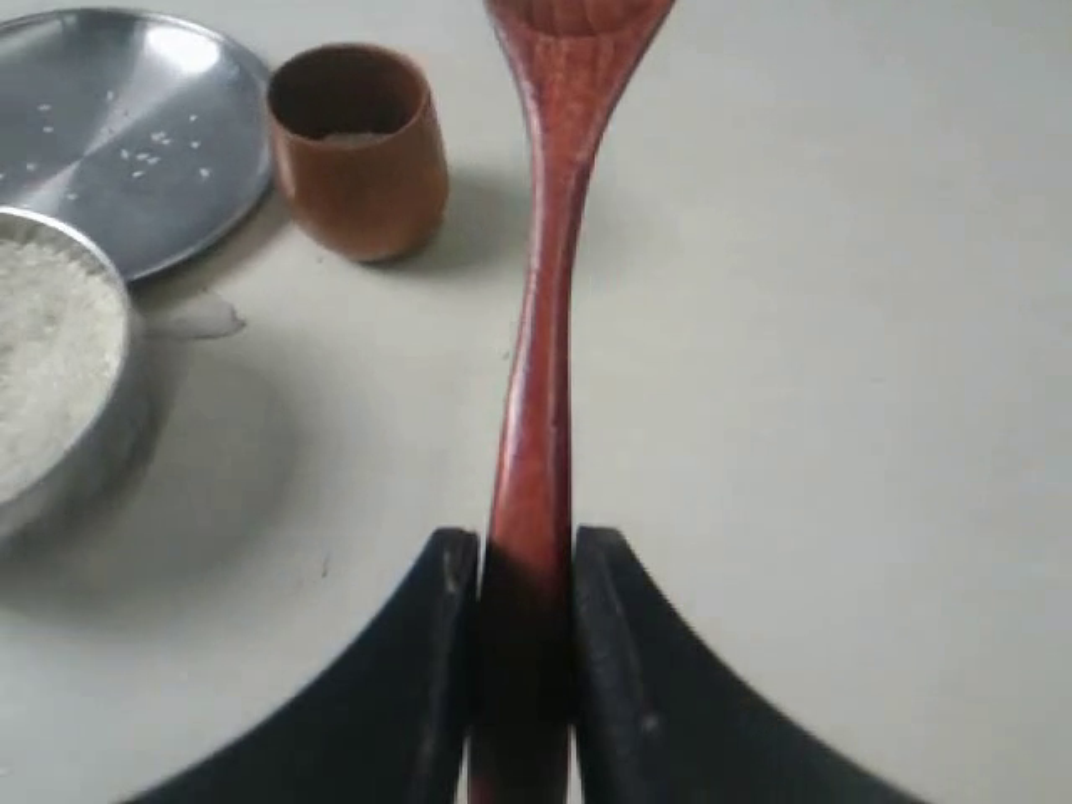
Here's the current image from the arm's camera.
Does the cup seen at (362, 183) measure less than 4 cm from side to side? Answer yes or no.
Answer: No.
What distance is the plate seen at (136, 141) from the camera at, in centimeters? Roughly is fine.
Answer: 42 cm.
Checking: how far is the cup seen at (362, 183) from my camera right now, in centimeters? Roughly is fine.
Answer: 33 cm.
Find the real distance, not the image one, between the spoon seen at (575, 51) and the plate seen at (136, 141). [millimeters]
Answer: 362 mm.
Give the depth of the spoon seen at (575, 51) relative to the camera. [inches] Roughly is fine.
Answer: 5 in.
